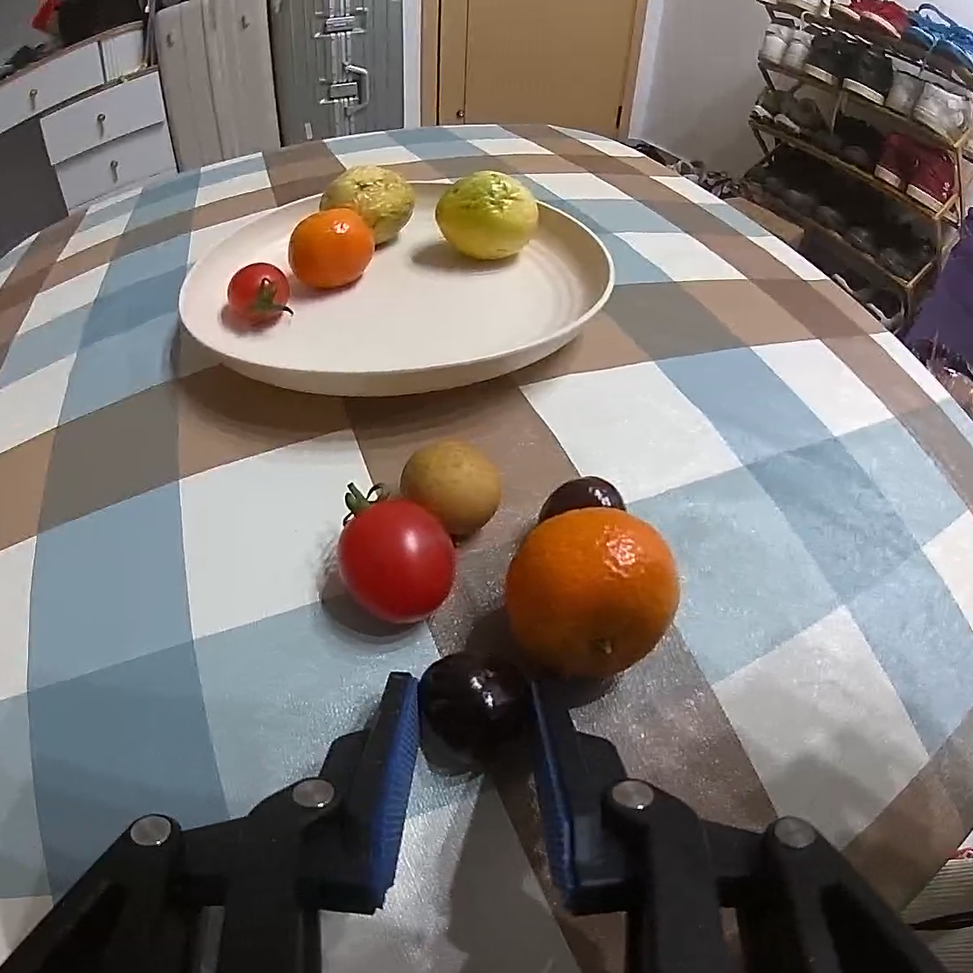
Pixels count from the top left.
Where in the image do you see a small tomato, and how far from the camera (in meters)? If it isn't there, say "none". (259,295), 0.211 m
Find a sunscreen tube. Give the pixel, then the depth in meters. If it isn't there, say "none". none
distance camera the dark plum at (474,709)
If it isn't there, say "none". Its depth is about 0.120 m.
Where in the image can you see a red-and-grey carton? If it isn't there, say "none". none
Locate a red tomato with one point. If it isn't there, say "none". (397,560)
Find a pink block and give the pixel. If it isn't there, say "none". none
